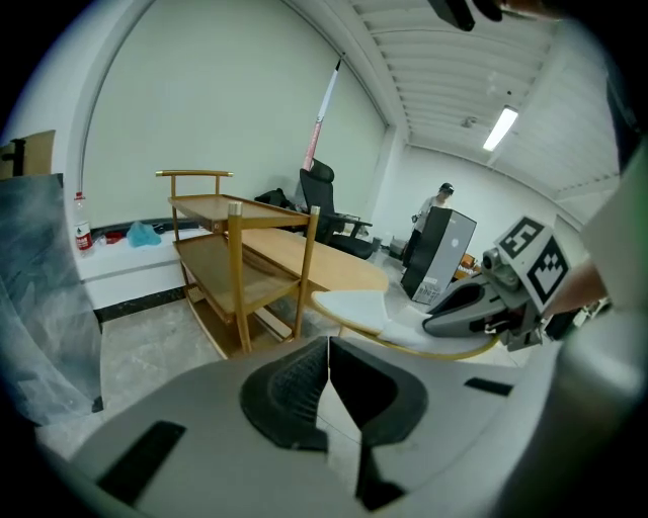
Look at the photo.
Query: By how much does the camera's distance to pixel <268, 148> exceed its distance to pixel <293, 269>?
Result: 0.45 metres
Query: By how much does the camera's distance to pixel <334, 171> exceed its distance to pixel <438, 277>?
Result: 0.39 metres
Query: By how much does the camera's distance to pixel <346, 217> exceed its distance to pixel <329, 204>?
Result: 0.84 metres
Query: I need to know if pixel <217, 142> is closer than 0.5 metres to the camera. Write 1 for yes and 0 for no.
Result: 0
